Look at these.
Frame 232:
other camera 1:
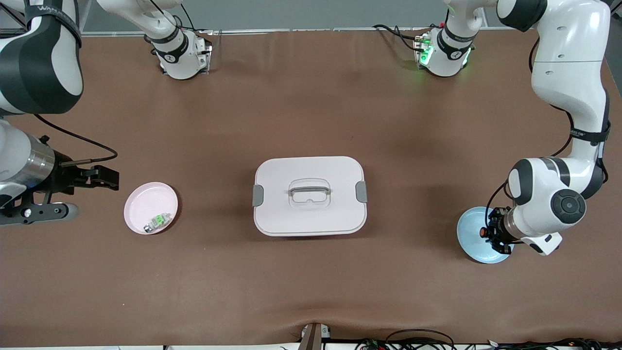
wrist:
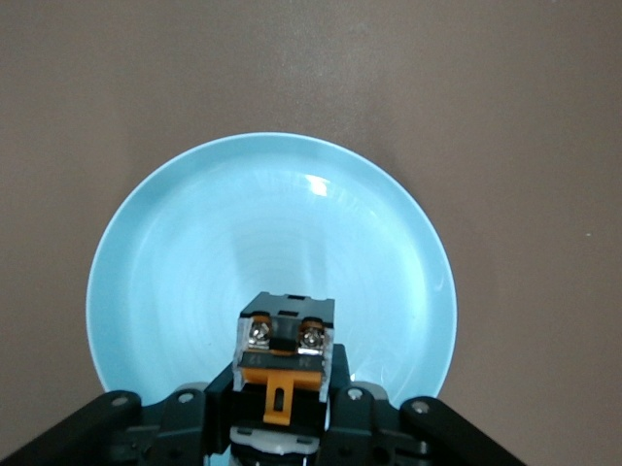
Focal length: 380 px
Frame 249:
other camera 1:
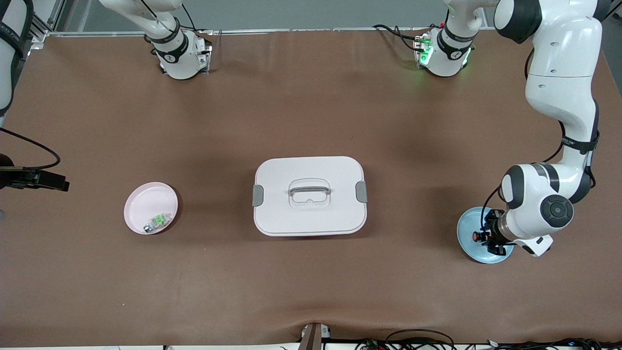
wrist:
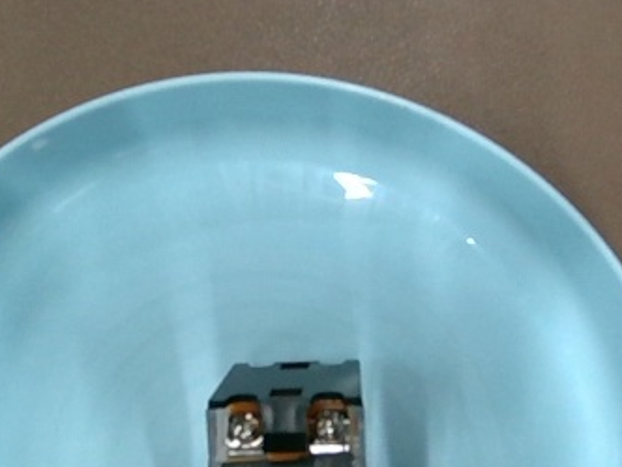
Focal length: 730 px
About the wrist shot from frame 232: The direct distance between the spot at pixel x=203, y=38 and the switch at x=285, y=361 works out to 17 centimetres.
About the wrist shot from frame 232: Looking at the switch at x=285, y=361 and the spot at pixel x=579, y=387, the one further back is the spot at pixel x=579, y=387.
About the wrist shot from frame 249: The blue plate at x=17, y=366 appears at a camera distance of 17 centimetres.
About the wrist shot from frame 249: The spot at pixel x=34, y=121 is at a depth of 17 centimetres.
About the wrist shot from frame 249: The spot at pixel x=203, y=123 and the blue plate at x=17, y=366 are 7 centimetres apart.
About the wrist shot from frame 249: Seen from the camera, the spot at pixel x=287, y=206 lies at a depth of 16 centimetres.
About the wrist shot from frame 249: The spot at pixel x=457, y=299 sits 16 centimetres from the camera.
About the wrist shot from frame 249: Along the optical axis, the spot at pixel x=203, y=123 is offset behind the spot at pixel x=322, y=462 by 2 centimetres.
